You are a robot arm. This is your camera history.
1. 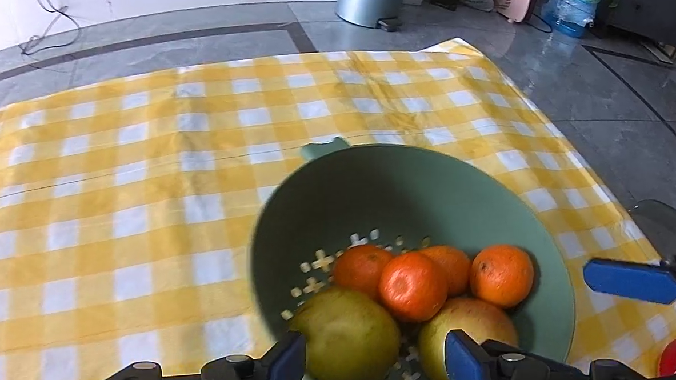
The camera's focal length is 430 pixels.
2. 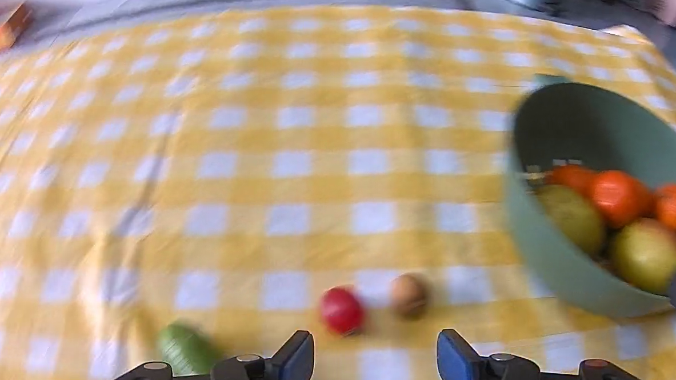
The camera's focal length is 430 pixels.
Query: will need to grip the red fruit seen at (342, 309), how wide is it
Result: 1.1 inches
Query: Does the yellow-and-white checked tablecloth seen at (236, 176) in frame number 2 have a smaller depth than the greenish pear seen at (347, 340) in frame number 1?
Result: no
